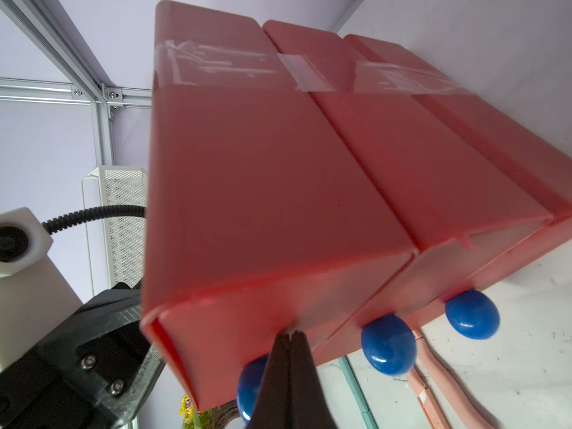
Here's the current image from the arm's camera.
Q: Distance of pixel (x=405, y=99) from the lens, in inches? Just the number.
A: 5.3
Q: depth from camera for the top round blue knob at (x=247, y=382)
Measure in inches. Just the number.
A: 4.1
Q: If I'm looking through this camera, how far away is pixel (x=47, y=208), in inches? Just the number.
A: 19.9
